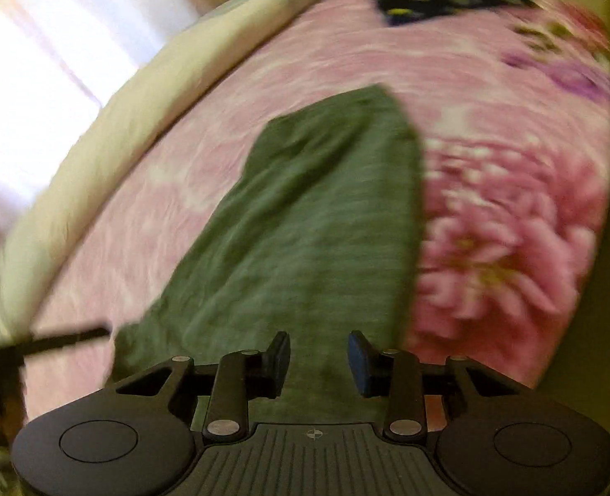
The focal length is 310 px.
1. How much larger is the depth of the point at (x=163, y=206) than that of the point at (x=80, y=449), in millimeters? Leave out the unit.
355
2. Give the 3D distance separating the point at (x=379, y=243) and the point at (x=519, y=36). Use millimeters. Leave out the unit.
409
3. Range to the point at (x=379, y=243), in millimeters? Leave out the unit.
192
4. Compute the depth of the point at (x=514, y=35) in camera coordinates. Use millimeters. Leave out the unit.
288
5. Need depth of the point at (x=519, y=36) from the camera. Use millimeters. Leave out the unit.
284
6. Camera distance of the point at (x=576, y=277), in millimeters? Leave out the unit.
145
7. Camera distance of the point at (x=435, y=324), in millimeters? Leave out the unit.
176
8. What is the distance between the point at (x=514, y=35) and the point at (x=435, y=324), measured point to point, in millimeters? Leave out the unit.
431
